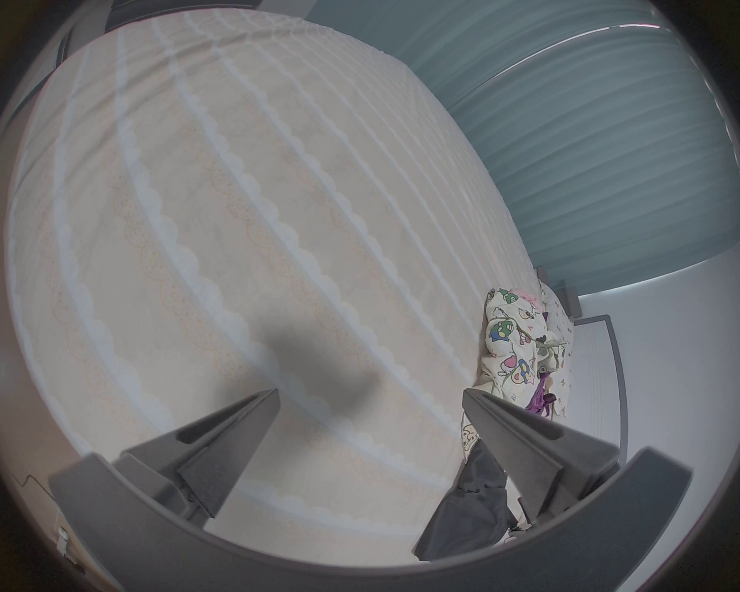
Which one's further back, point column 514, row 147 or point column 453, row 187?
point column 514, row 147
How far into the scene is point column 443, row 129, counting from the camera, in m?
0.549 m
Distance between point column 514, row 147 and point column 282, row 299 please
(Unit: m)
1.561 m
Point column 282, row 299: more than 0.3 m from the lens or not? (Y/N)
N
Looking at this photo, what's the depth of point column 376, row 157, in m?
0.254 m
